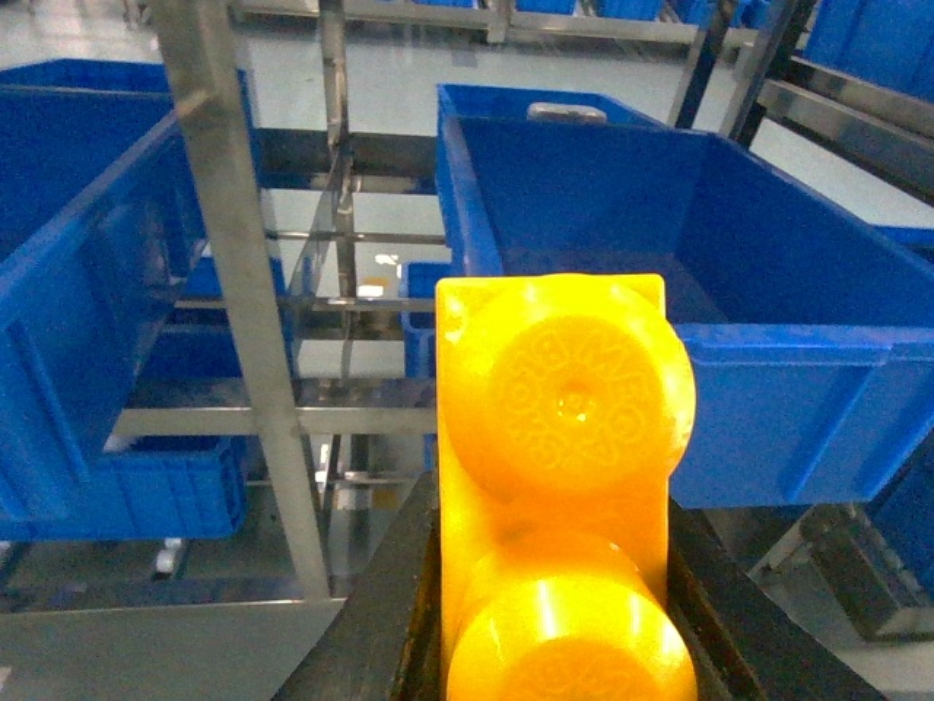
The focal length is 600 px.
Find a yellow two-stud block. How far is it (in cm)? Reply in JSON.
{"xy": [565, 380], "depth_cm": 6.4}
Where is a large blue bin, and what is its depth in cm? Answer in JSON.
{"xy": [102, 230], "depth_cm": 41.8}
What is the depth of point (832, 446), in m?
0.423
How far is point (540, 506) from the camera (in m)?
0.071
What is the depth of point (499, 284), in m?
0.073
